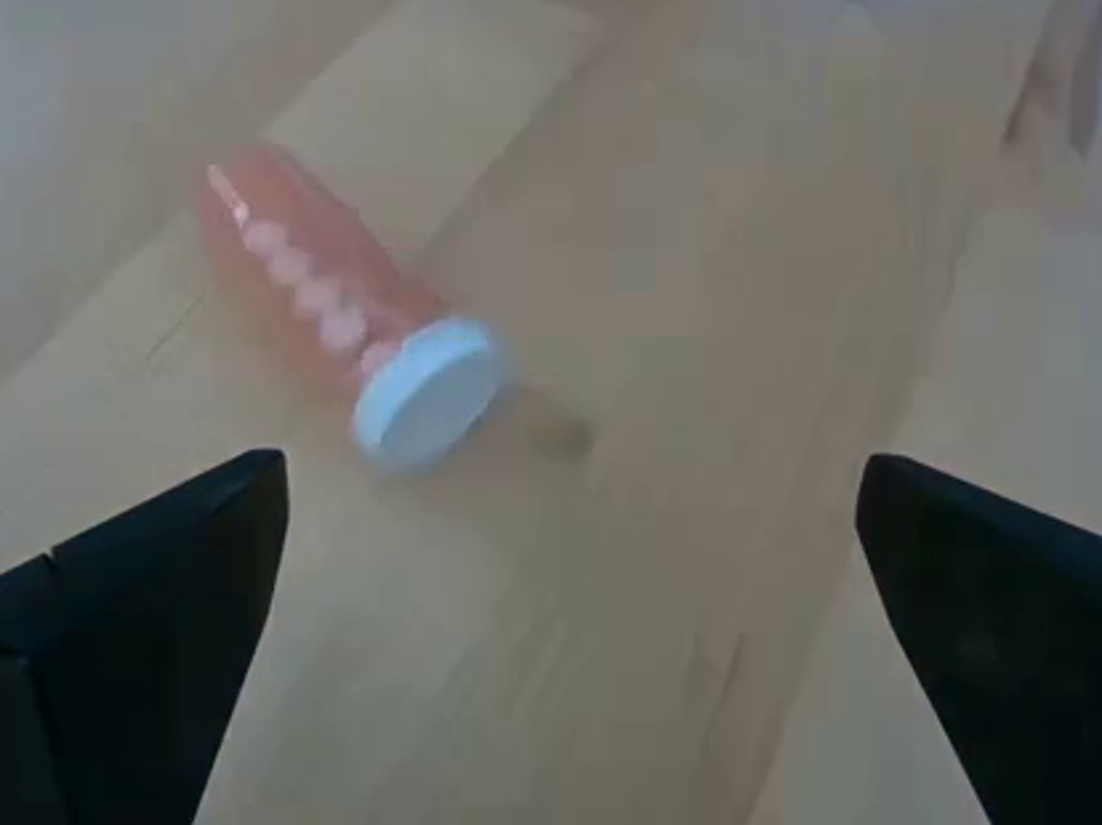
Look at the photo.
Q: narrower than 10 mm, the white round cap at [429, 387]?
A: nope
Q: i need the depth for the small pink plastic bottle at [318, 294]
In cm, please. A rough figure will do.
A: 16
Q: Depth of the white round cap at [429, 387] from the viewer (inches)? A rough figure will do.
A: 5
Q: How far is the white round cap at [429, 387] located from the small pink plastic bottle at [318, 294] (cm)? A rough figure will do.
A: 3
